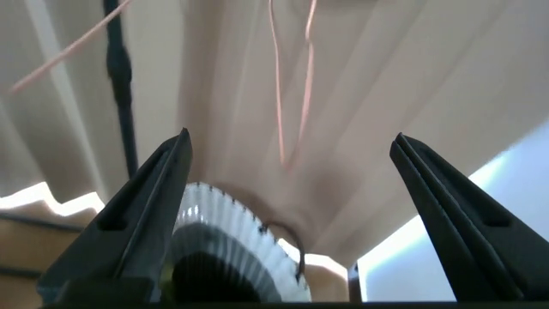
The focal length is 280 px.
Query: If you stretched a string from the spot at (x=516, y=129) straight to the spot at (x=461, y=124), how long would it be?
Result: The distance from the spot at (x=516, y=129) to the spot at (x=461, y=124) is 11.1cm.
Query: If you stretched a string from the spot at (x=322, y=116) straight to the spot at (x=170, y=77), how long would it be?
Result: The distance from the spot at (x=322, y=116) to the spot at (x=170, y=77) is 37.7cm.
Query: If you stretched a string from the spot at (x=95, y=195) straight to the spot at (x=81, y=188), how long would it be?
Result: The distance from the spot at (x=95, y=195) to the spot at (x=81, y=188) is 6.6cm.
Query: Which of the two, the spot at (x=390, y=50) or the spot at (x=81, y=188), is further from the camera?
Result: Between the spot at (x=390, y=50) and the spot at (x=81, y=188), the more distant from the lens is the spot at (x=81, y=188).
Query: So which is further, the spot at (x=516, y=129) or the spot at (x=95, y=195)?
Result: Comparing how far the spot at (x=516, y=129) and the spot at (x=95, y=195) are from the camera, the farther is the spot at (x=95, y=195).
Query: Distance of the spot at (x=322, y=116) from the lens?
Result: The range from the camera to the spot at (x=322, y=116) is 69.8cm.
